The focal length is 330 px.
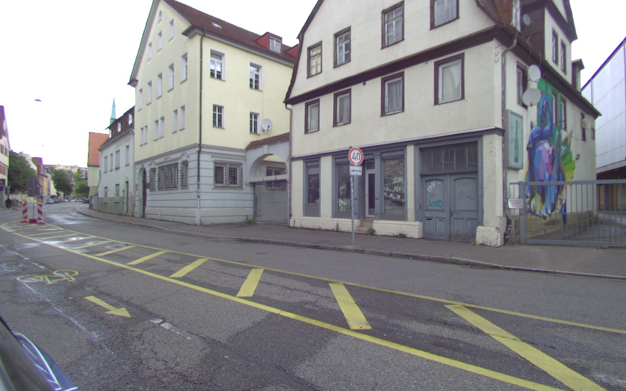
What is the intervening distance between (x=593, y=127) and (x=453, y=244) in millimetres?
16753

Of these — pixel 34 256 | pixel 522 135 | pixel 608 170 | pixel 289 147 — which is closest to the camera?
pixel 34 256

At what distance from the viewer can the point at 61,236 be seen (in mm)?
13854

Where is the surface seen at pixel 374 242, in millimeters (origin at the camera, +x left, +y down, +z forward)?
(-2102, 1579, 11522)

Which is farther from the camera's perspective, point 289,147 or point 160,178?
point 160,178

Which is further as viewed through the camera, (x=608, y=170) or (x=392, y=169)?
(x=608, y=170)

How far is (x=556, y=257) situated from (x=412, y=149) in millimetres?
5699

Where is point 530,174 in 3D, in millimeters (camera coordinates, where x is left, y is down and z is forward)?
(-8161, -763, 12616)

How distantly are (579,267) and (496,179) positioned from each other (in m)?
3.55

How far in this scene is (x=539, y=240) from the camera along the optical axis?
10546 millimetres

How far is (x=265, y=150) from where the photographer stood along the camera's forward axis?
1932cm

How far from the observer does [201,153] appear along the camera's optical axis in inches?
752

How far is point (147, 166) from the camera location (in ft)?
82.1

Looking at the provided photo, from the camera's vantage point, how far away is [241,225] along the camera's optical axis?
1963 cm

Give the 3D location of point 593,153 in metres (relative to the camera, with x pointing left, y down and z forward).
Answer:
(-16.93, -2.43, 20.35)

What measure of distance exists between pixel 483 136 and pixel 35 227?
22.7 meters

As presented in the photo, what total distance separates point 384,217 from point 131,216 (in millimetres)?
22905

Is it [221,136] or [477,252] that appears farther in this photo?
[221,136]

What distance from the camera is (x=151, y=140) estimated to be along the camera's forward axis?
23998mm

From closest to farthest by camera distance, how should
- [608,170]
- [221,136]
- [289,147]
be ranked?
[289,147]
[221,136]
[608,170]

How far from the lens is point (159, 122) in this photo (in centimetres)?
2299

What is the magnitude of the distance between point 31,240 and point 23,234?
3270 mm

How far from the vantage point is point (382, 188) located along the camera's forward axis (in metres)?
13.7
